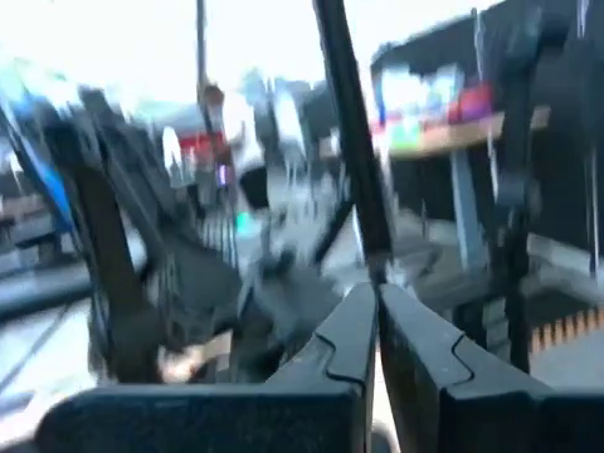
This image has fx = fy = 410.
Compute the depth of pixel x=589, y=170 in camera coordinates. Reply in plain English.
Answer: Pixel x=589, y=170 sits about 2.12m away.
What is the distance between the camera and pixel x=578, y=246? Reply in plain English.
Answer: The camera is 2.32m from pixel x=578, y=246.
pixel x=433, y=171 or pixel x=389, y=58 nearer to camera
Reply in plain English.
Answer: That would be pixel x=433, y=171.
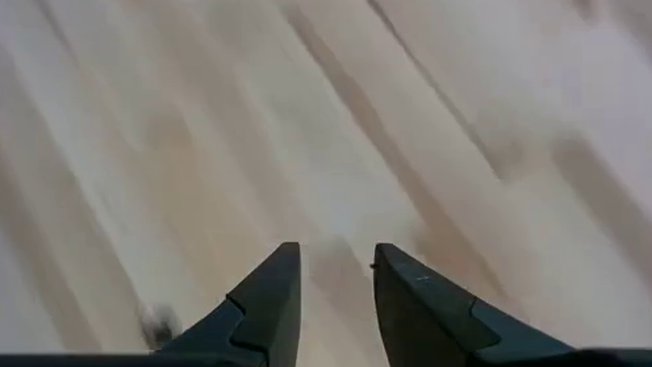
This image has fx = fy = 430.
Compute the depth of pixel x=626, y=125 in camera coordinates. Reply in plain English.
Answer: Pixel x=626, y=125 sits about 0.21m away.
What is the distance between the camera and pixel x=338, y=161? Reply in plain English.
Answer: The camera is 0.24m from pixel x=338, y=161.
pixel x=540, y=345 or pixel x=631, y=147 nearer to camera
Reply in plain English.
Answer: That would be pixel x=540, y=345.
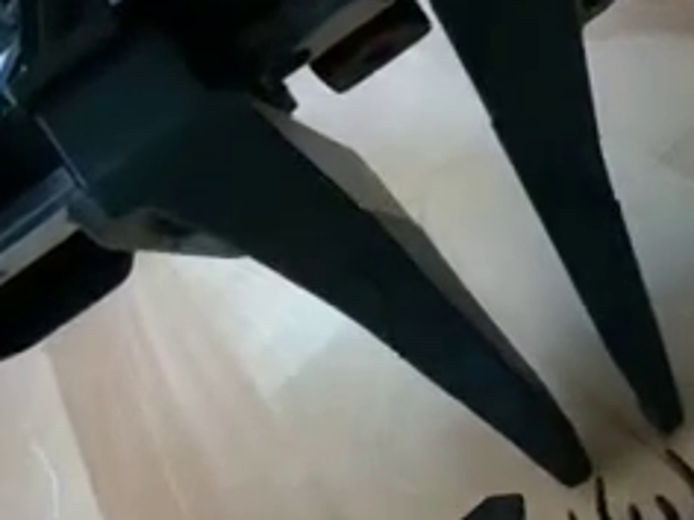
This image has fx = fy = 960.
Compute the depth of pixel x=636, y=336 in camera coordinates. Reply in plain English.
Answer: Pixel x=636, y=336 sits about 0.13m away.
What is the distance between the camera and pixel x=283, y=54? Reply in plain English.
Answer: The camera is 0.15m from pixel x=283, y=54.
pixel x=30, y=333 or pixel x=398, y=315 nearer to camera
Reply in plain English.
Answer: That would be pixel x=398, y=315.
